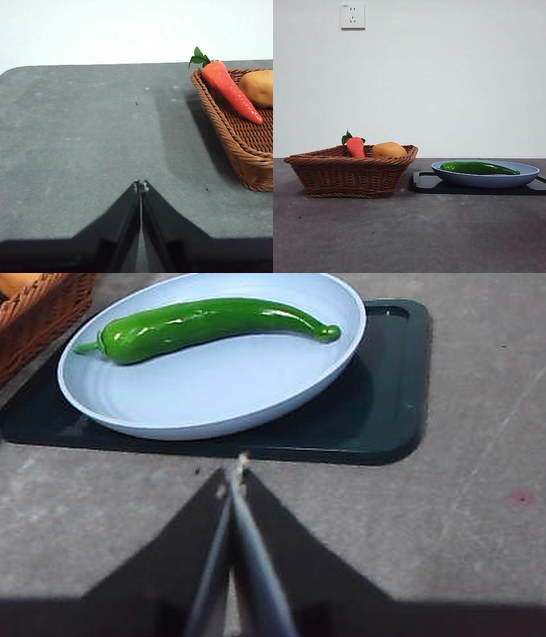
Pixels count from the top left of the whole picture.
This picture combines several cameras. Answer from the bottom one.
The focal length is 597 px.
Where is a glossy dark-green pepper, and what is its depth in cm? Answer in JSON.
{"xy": [210, 326], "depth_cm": 41.3}
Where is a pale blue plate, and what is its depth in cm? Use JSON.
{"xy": [197, 399], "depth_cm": 37.1}
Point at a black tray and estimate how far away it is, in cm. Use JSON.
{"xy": [388, 397], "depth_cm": 34.2}
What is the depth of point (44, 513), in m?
0.319
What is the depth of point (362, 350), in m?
0.389
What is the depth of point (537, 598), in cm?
22.9
